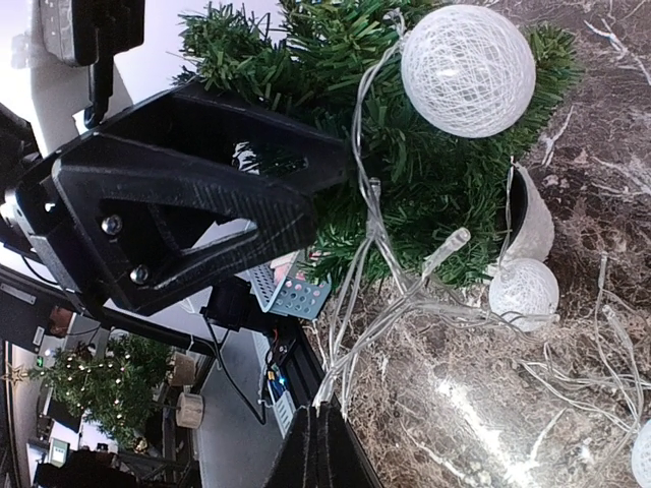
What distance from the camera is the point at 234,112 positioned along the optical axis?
0.413 feet

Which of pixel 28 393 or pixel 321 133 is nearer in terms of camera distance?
pixel 321 133

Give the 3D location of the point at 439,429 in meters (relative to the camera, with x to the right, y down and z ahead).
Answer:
(0.110, 0.165, 0.268)

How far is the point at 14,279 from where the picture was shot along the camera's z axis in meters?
0.60

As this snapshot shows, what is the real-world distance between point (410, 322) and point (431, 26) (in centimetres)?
30.1

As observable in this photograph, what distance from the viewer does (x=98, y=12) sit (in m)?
0.09

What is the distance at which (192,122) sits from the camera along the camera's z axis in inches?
5.31

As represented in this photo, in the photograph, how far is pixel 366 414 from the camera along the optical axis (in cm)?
35.0

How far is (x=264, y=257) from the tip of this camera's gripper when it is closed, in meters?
0.05

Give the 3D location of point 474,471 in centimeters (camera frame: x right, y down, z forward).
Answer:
(12.8, 18.3, 22.1)

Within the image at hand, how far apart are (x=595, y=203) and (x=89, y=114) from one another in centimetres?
33.1

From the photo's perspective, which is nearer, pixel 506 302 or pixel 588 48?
pixel 506 302

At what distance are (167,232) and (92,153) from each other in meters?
0.04

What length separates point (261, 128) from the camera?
0.13 meters

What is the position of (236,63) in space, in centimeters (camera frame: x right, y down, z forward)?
(-3.3, -7.6, 13.0)

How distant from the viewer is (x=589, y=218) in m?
0.22

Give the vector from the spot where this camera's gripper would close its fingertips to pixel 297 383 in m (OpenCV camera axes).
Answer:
(-0.028, 0.155, 0.397)

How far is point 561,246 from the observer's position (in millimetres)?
233

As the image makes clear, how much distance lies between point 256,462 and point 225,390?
24.3 centimetres

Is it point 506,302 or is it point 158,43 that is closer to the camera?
point 506,302

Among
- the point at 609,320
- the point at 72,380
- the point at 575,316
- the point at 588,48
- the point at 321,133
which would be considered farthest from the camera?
the point at 72,380

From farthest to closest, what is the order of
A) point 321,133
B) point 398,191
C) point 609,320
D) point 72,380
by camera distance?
point 72,380, point 609,320, point 398,191, point 321,133

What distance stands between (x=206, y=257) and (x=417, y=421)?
28.2 cm

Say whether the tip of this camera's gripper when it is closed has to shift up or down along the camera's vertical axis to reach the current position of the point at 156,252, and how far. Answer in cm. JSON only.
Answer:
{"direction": "up", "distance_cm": 4.9}

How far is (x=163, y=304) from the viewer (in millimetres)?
111

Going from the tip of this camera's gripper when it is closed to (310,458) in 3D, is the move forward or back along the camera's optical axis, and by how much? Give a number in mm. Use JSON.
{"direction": "back", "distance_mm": 27}

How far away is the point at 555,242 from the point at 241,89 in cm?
25.8
